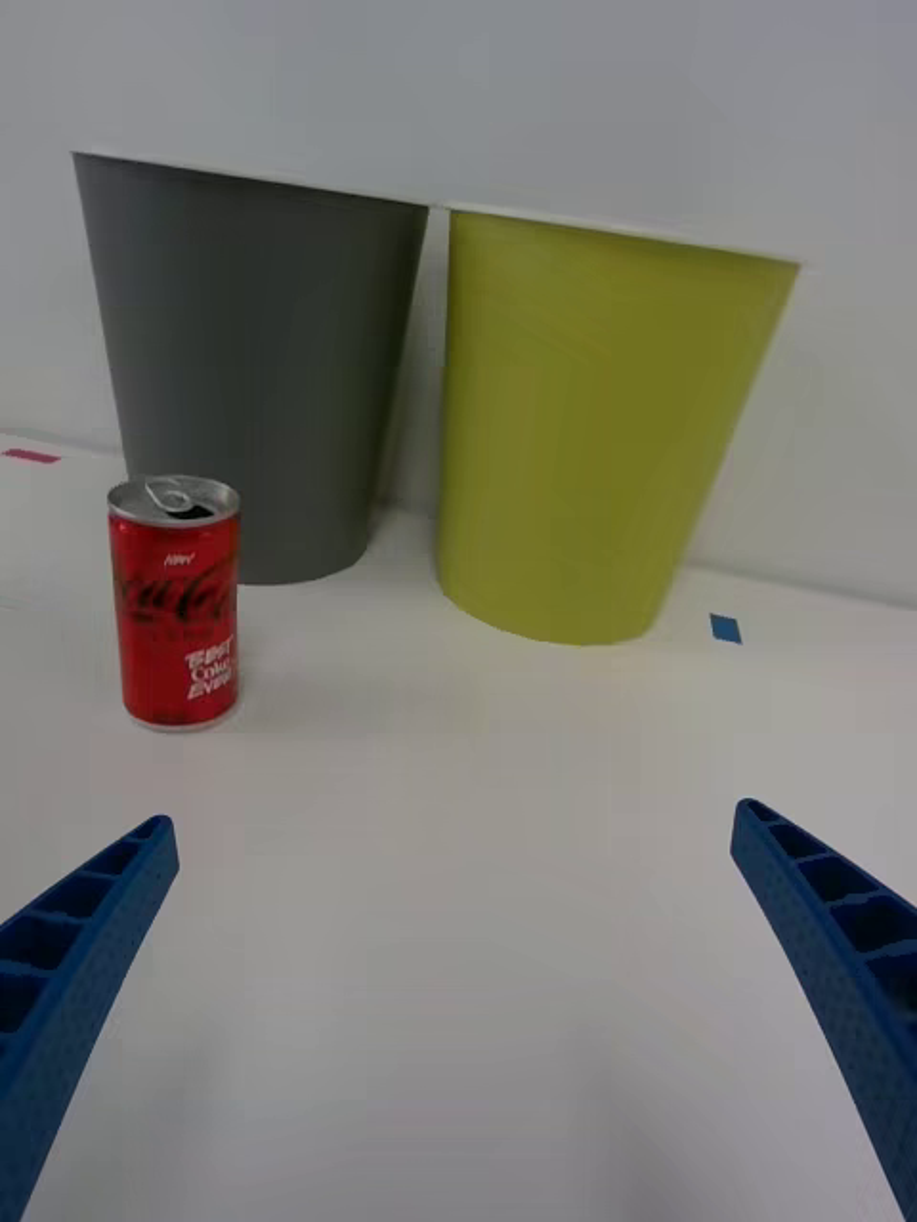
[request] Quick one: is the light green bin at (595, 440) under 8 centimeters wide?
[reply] no
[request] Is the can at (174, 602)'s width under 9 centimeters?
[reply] yes
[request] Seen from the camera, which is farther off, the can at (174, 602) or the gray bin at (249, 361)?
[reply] the gray bin
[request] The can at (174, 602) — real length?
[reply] around 11.1 centimeters
